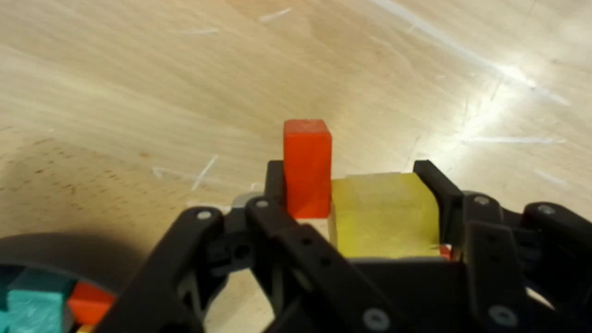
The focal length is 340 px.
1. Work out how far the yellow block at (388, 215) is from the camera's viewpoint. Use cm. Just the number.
13.7
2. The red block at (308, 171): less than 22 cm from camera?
yes
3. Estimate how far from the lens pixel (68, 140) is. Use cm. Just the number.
21.2
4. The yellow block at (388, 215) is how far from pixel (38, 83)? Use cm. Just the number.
21.2
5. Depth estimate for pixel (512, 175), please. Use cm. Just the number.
23.7
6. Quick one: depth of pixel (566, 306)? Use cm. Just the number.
10.4
